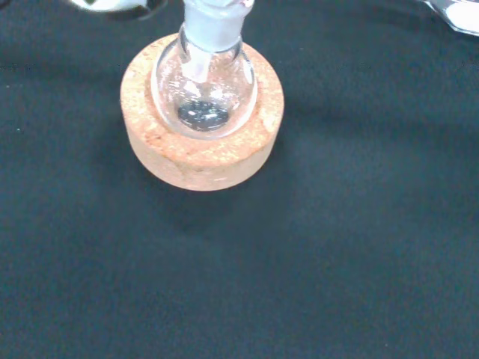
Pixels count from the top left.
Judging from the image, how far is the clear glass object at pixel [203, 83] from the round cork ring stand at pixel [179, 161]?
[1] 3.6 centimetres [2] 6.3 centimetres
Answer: [1] 3.6 centimetres
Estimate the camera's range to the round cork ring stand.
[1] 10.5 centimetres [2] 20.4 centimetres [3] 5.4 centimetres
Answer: [2] 20.4 centimetres
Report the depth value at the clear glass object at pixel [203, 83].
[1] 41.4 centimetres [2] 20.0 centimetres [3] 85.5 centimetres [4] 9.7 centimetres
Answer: [2] 20.0 centimetres
